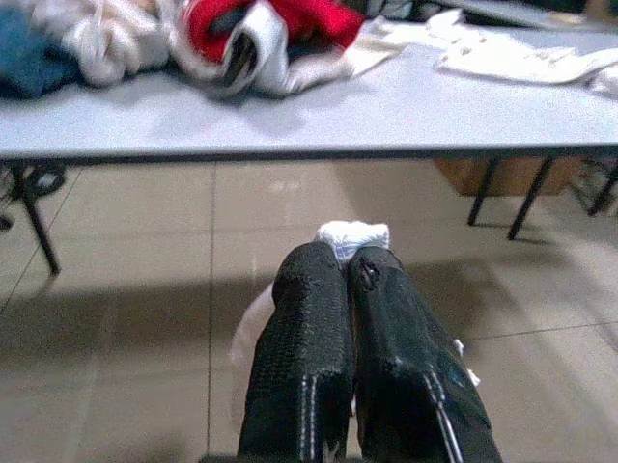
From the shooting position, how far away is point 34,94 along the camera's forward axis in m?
0.392

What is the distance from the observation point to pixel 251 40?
1.230ft

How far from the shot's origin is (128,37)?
0.423 metres

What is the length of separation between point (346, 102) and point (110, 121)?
25.2 centimetres

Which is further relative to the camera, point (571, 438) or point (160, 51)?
point (571, 438)

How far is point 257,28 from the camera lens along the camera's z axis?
0.363 m

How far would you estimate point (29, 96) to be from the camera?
1.297ft

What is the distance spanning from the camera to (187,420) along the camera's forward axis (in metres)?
0.822

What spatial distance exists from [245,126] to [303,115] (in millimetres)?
69

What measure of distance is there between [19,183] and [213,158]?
80.7 cm

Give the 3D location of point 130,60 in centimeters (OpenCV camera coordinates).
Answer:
(-20.1, -18.9, 43.5)

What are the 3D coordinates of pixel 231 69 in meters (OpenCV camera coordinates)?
(-0.085, -0.169, 0.412)

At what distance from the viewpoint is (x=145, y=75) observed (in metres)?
0.477

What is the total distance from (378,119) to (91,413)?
0.827 meters

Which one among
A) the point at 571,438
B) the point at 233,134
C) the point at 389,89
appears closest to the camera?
the point at 233,134

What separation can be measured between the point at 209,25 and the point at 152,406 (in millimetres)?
760

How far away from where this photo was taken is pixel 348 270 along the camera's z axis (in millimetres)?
86

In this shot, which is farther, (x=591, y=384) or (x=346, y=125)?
(x=591, y=384)

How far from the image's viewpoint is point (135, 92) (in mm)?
436

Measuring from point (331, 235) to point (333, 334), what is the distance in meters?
0.035

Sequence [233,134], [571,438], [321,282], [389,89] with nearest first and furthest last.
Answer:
[321,282] < [233,134] < [389,89] < [571,438]

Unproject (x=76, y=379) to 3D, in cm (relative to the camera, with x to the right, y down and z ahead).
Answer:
(-51.6, 32.6, 85.9)
